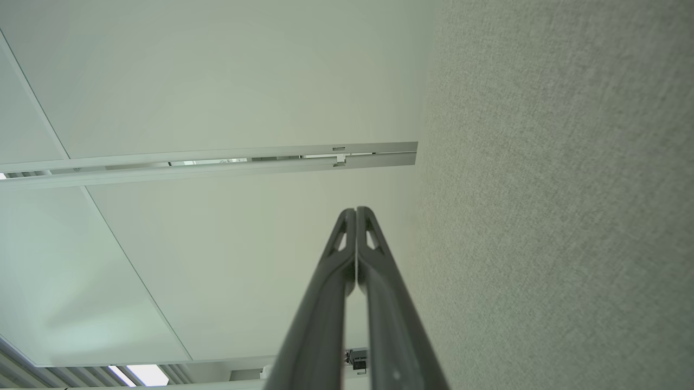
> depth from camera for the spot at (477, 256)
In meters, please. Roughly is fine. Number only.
0.23
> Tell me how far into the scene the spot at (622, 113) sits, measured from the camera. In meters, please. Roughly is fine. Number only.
0.11
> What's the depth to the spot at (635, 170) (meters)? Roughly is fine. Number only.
0.11
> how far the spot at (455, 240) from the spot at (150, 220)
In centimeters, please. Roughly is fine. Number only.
95
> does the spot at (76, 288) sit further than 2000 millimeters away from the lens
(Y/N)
N
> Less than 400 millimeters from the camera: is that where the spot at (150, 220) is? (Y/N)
N
